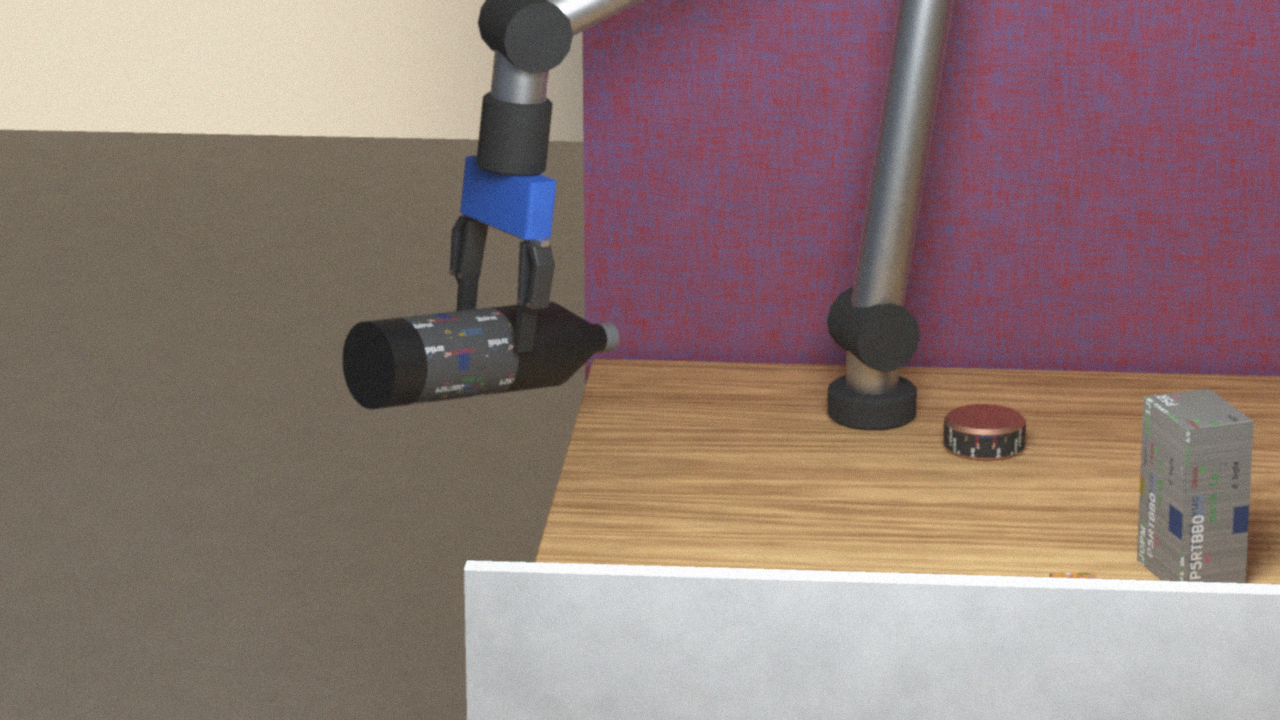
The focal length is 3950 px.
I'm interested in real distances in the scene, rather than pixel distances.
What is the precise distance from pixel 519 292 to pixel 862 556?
43.9 centimetres

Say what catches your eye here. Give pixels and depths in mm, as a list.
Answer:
- can (984, 432): 4060 mm
- box (1194, 488): 3699 mm

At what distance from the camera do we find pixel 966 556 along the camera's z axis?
12.558 ft

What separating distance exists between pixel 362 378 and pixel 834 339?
55.5cm

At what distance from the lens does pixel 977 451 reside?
13.340 ft

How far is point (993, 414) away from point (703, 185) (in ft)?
1.450

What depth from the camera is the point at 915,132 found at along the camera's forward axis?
4.082m

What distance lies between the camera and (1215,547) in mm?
3727

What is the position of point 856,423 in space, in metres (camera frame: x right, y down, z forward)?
(0.228, 0.067, 4.156)

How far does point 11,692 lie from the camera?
576.3 cm

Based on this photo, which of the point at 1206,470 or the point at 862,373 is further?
the point at 862,373

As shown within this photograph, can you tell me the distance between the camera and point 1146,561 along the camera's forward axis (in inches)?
149.38

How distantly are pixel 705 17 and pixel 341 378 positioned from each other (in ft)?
9.480

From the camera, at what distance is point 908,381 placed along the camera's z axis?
13.781 ft

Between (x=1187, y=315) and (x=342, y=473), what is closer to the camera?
(x=1187, y=315)

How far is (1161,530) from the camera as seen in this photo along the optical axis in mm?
3754

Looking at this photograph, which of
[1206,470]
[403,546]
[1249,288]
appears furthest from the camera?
[403,546]

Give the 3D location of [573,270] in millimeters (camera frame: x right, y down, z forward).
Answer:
(-129, -173, 7635)
